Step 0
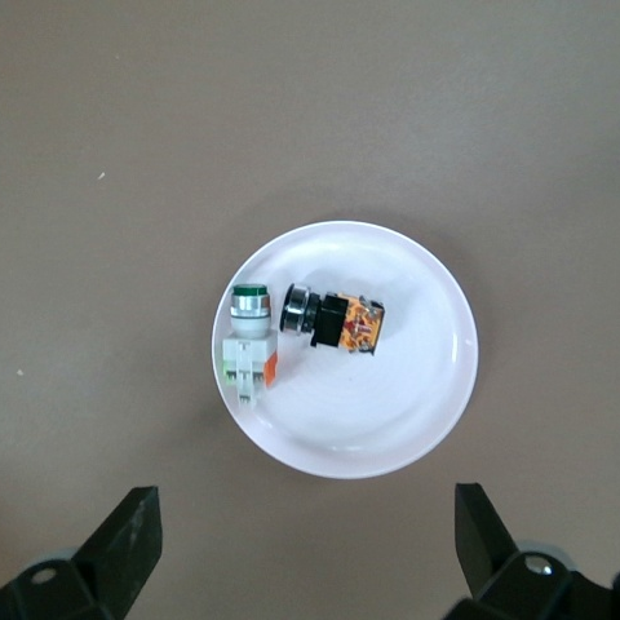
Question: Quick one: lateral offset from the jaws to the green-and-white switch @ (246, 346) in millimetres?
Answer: 50mm left.

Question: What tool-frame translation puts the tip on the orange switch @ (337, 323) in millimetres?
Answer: 11mm right, 32mm up, 173mm forward.

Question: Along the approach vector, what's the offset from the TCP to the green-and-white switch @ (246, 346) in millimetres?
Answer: 174mm.

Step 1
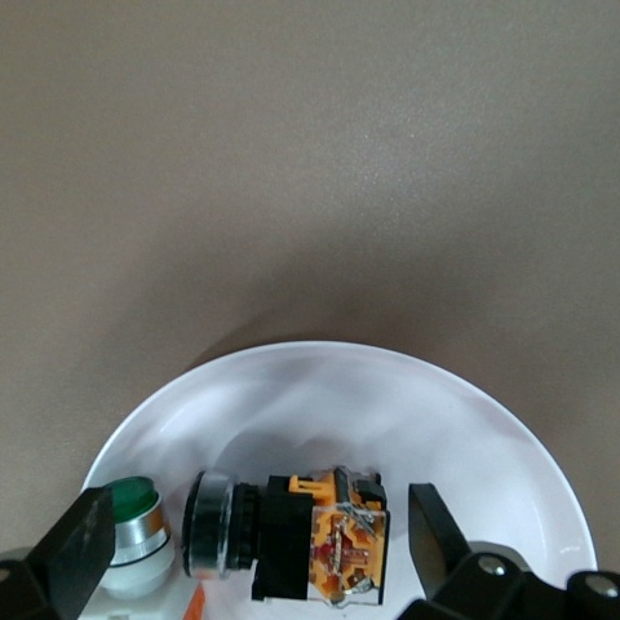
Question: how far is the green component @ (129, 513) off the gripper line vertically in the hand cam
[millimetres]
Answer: 10mm down.

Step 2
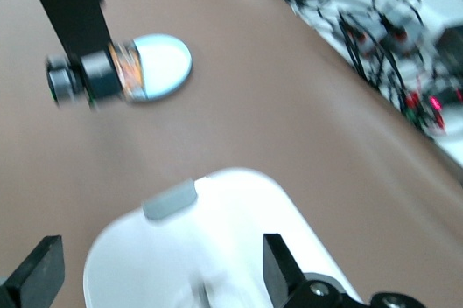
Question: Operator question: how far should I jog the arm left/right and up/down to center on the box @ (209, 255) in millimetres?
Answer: 38mm right, 103mm down.

